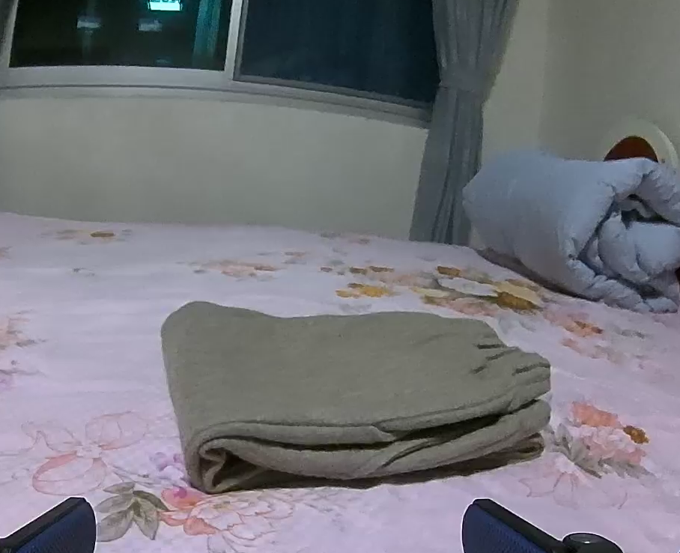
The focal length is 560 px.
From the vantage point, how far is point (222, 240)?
1.13 metres

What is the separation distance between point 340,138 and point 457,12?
64.2 cm

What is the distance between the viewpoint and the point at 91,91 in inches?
65.77

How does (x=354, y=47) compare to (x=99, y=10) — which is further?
(x=354, y=47)

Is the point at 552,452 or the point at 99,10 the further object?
the point at 99,10

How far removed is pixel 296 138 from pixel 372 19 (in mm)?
565

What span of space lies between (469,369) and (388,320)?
0.346 feet

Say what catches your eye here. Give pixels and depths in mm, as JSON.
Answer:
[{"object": "grey-brown pants", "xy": [349, 395], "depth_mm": 365}]

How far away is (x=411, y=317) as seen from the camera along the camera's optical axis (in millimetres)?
521

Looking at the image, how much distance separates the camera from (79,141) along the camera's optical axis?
1.66 meters

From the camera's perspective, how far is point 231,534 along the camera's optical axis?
0.26 metres

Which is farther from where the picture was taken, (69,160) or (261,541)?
(69,160)

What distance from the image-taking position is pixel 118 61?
1707 mm

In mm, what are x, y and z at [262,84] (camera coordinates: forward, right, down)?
(1847, -251, -670)

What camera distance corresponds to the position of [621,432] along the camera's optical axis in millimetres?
463

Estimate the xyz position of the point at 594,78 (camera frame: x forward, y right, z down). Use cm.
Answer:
(177.5, 91.1, -73.5)

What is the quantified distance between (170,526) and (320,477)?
0.336 ft

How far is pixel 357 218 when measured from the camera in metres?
1.98
